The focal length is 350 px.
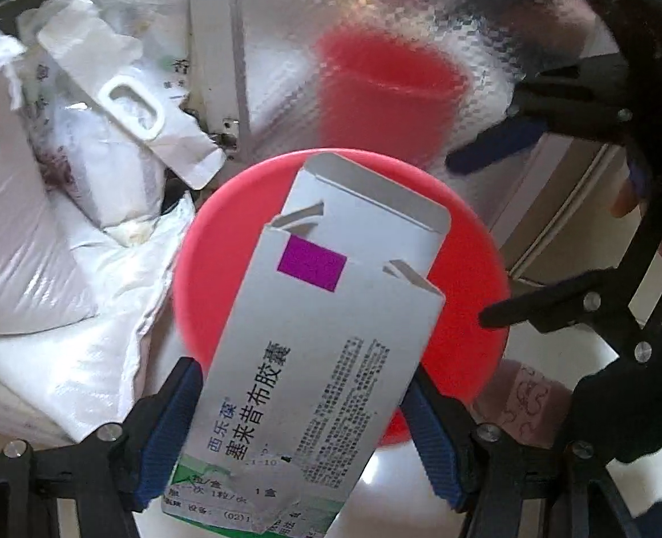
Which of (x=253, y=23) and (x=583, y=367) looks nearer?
(x=253, y=23)

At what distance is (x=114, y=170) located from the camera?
0.283 m

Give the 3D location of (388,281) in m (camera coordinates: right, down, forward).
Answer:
(0.015, 0.003, 0.090)

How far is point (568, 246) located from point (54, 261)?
558mm

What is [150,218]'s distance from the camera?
1.096 ft

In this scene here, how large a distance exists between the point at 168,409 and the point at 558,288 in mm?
117

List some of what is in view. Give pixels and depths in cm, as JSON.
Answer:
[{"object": "white medicine box", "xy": [320, 338], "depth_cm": 8.9}]

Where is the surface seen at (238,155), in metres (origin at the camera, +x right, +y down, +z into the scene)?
(-0.104, -0.132, 0.377)

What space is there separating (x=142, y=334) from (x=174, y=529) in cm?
25.5

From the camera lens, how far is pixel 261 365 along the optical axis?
8.7 centimetres

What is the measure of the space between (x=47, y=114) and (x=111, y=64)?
83mm

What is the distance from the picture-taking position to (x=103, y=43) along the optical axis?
0.692 feet

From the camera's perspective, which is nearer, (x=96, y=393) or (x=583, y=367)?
(x=96, y=393)

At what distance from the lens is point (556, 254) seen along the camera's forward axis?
39.1cm

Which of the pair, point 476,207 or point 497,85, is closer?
point 497,85

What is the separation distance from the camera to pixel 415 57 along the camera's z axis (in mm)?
250

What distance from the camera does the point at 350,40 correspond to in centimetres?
25.2

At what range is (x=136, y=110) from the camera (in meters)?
0.270
